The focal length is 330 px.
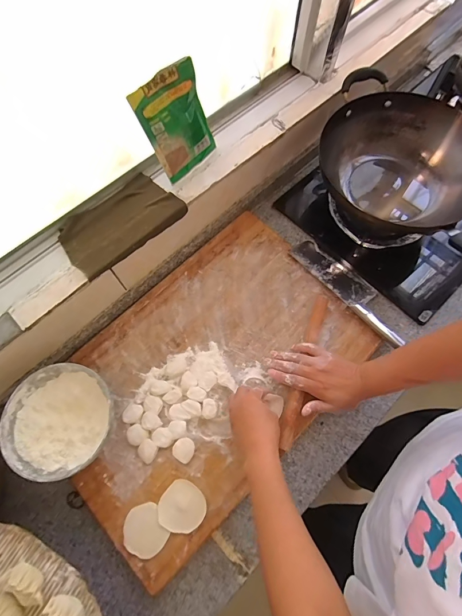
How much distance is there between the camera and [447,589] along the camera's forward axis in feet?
0.783

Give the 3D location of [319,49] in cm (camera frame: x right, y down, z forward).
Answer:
(17.8, -52.1, 66.0)

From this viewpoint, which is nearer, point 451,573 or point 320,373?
point 451,573

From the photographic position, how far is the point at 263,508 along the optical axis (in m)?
0.402

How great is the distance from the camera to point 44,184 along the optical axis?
562 mm

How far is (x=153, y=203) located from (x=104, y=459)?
0.450 metres

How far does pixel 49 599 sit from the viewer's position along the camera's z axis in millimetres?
401

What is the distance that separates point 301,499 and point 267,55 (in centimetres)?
81.9

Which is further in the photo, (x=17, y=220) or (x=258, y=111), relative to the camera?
(x=258, y=111)

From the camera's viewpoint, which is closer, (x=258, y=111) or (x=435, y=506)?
(x=435, y=506)

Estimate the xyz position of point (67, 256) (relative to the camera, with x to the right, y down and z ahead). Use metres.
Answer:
(-0.272, -0.085, 0.545)

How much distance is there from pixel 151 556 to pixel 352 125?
2.827ft

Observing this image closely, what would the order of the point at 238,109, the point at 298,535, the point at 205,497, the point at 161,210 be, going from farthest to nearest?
the point at 238,109 → the point at 161,210 → the point at 205,497 → the point at 298,535

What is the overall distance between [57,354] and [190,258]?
0.311 m

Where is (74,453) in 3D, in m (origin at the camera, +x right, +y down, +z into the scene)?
(-0.247, 0.231, 0.520)

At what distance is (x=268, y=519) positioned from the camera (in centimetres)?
39.1

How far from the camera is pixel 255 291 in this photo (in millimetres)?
652

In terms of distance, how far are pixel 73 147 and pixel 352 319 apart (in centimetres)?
58.2

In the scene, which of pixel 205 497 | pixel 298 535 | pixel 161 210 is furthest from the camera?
pixel 161 210

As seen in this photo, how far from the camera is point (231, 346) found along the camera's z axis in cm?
61.5

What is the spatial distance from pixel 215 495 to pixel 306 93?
0.801 m

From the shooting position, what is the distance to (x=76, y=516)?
0.546 meters

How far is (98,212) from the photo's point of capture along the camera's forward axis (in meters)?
0.581
